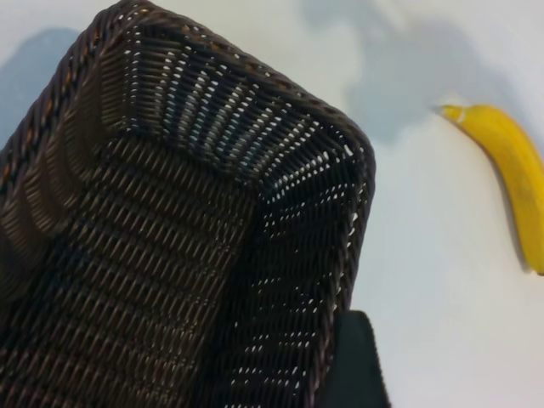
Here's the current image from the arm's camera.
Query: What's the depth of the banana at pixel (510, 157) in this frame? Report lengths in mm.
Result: ~453 millimetres
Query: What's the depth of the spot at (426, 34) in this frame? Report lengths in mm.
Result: ~491 millimetres
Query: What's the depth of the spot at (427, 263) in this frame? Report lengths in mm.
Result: ~412 millimetres
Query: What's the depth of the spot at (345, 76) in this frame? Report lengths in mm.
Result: ~429 millimetres
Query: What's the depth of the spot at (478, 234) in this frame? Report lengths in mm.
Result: ~453 millimetres
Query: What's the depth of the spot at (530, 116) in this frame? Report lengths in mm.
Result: ~526 millimetres
